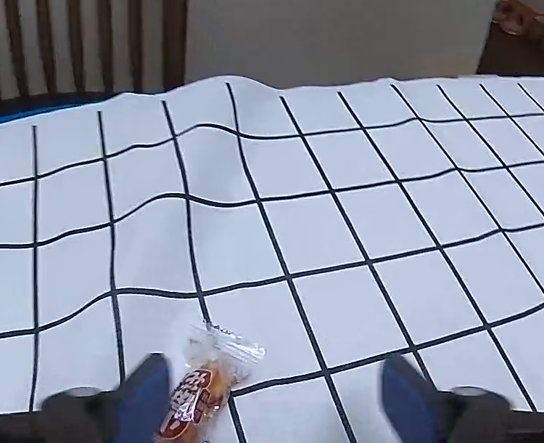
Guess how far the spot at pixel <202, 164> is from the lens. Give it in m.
0.258
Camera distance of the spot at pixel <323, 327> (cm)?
20.9
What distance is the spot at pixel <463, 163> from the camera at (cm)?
29.2
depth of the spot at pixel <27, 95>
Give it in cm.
85.4
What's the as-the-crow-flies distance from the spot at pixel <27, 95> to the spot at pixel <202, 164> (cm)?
73.7
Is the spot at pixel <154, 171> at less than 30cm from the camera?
yep
